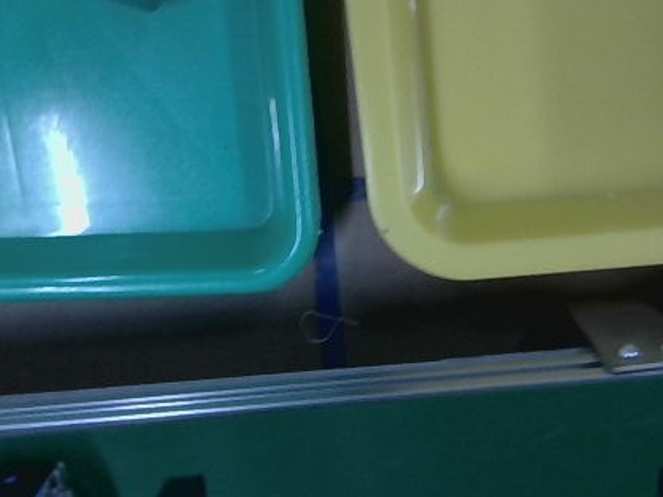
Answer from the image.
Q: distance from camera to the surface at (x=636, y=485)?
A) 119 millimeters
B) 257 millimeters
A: B
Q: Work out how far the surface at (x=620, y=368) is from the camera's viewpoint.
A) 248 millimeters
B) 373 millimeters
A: A
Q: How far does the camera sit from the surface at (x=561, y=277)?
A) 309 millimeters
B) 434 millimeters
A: A
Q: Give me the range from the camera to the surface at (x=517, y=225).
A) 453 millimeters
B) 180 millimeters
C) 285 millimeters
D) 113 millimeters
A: C
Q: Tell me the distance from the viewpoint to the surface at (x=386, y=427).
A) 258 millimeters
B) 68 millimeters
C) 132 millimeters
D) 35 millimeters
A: A
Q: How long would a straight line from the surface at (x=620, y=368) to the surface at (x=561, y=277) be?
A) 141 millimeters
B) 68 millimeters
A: B
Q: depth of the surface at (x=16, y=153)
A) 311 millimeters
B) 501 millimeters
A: A
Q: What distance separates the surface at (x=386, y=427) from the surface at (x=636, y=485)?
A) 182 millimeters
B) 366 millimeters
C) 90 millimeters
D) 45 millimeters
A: C
